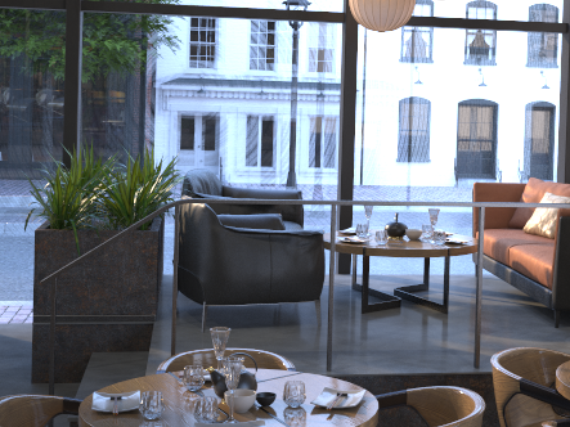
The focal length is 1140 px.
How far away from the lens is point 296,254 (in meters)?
6.78

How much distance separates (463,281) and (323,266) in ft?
7.06

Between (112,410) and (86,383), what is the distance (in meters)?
2.10

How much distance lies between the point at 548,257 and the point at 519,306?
1.91 ft

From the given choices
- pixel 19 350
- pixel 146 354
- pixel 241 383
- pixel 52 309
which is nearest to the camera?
pixel 241 383

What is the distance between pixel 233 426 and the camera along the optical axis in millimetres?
4044

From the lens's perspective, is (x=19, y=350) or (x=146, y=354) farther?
(x=19, y=350)

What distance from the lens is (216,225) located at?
22.0 ft

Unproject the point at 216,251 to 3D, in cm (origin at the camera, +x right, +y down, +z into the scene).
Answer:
(-38, 21, 668)

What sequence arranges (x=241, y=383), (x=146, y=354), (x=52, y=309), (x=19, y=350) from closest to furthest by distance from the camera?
1. (x=241, y=383)
2. (x=52, y=309)
3. (x=146, y=354)
4. (x=19, y=350)

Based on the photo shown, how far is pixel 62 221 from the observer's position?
696cm

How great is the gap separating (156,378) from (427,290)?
3.83 m

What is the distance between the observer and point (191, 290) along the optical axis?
685cm

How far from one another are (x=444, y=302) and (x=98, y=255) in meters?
2.17

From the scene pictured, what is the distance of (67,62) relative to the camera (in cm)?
862

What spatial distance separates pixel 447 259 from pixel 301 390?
3172mm

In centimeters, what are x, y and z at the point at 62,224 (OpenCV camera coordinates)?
(-130, 6, 697)

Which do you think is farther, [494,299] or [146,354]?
[494,299]

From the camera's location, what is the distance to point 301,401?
4.31 m

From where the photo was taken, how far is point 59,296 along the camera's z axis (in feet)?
22.9

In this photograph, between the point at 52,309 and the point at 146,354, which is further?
the point at 146,354

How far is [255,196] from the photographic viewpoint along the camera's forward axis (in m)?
8.67

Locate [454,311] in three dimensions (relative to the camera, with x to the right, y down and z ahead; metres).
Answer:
(1.10, 0.64, 7.42)
